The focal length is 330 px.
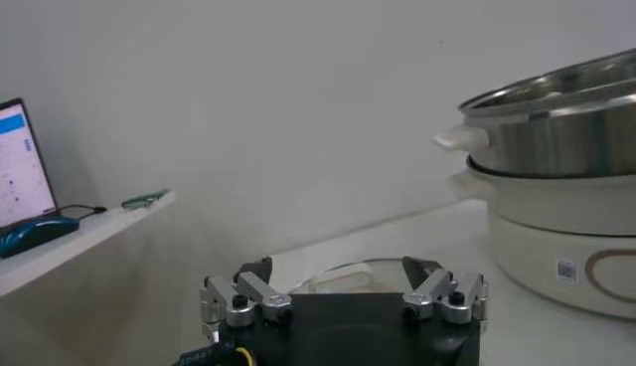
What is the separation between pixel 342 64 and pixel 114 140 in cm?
51.9

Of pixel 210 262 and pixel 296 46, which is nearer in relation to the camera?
pixel 296 46

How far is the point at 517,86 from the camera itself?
18.49 inches

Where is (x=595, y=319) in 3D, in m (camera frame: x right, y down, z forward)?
(0.265, 0.129, 0.312)

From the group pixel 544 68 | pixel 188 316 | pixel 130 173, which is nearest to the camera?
pixel 544 68

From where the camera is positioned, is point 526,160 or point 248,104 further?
point 248,104

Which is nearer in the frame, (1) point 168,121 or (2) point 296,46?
(2) point 296,46

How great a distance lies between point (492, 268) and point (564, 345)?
14.7 centimetres

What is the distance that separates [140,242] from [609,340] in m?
0.831

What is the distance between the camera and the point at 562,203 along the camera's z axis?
0.297 metres

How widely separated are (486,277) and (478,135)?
0.640 feet

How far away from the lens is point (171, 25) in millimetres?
651

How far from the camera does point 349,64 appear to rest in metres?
0.649

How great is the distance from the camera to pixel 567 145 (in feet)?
0.903

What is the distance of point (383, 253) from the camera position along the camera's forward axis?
22.92 inches

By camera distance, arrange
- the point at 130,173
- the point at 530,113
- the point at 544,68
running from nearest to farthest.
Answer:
the point at 530,113 → the point at 544,68 → the point at 130,173

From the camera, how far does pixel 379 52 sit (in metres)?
0.641

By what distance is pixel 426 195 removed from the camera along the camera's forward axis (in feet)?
2.305

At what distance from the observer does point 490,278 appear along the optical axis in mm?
419

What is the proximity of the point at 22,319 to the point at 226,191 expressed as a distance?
648mm

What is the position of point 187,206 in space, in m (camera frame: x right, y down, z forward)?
(-0.303, 0.046, 0.737)

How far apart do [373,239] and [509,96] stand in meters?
0.343

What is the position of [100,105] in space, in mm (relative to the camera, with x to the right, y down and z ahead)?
(-474, -172, 695)
